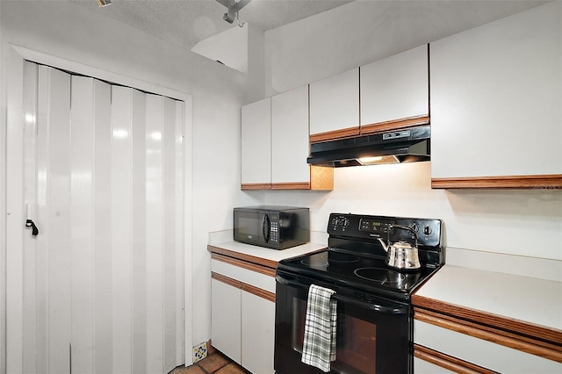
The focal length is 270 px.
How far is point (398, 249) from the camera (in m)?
1.526
